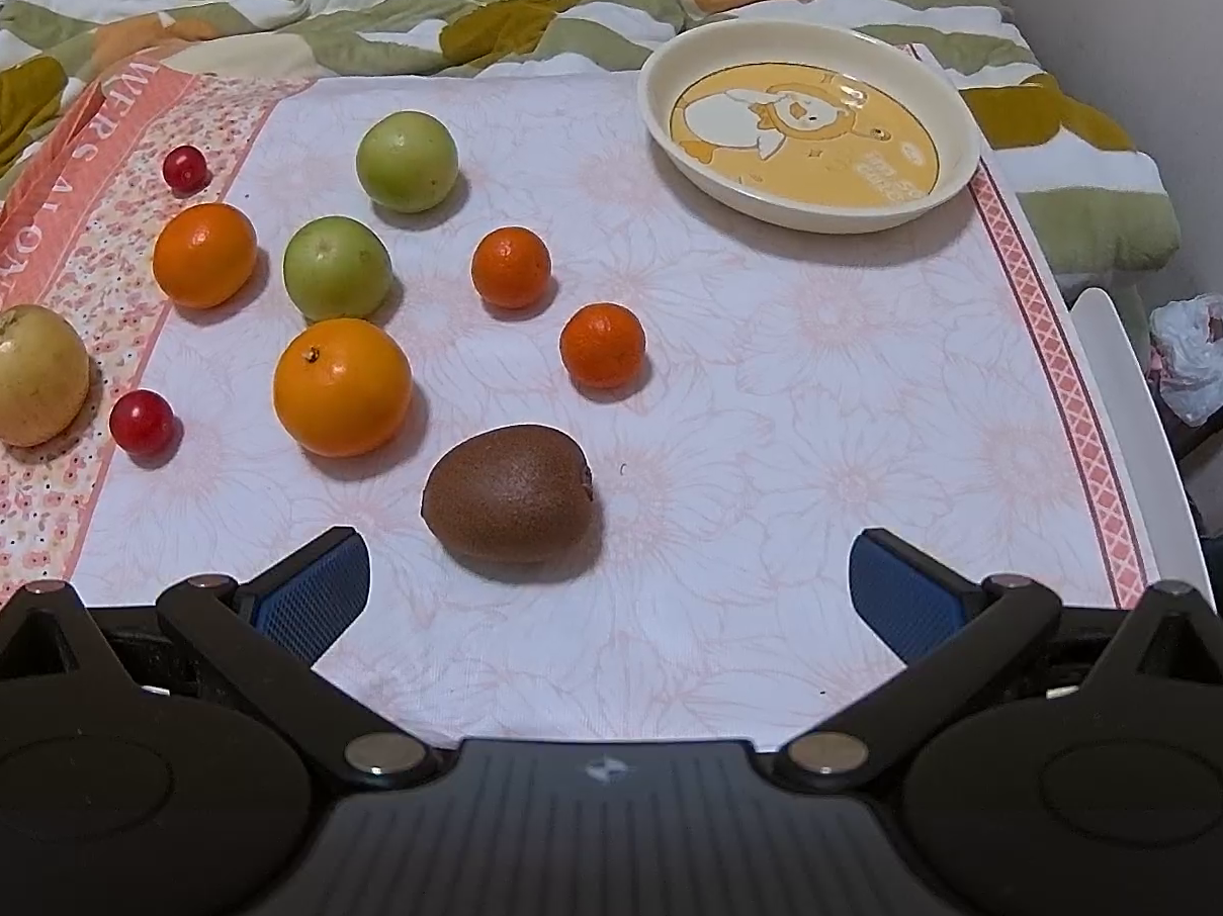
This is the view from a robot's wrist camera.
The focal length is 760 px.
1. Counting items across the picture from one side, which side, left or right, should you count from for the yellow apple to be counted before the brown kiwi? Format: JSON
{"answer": "left"}
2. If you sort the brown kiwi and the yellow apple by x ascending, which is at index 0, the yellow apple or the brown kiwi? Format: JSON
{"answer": "the yellow apple"}
